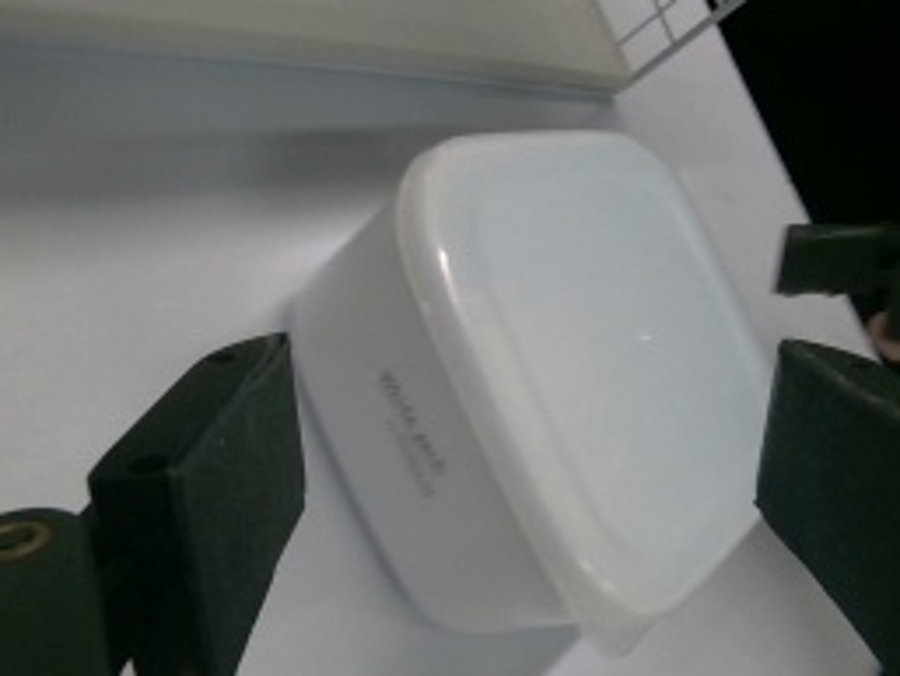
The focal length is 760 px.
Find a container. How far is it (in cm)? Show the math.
Location: (530, 366)
Edges: (424, 154), (655, 618)
Apparent size = sqrt((655 - 424)^2 + (618 - 154)^2) = 518 px
Real size: about 10.5 cm
Depth = focal length * real size / apparent size = 760 * 10.5 / 518 = 15.4 cm
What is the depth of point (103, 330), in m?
0.16
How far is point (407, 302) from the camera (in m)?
0.15
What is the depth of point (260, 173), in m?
0.21
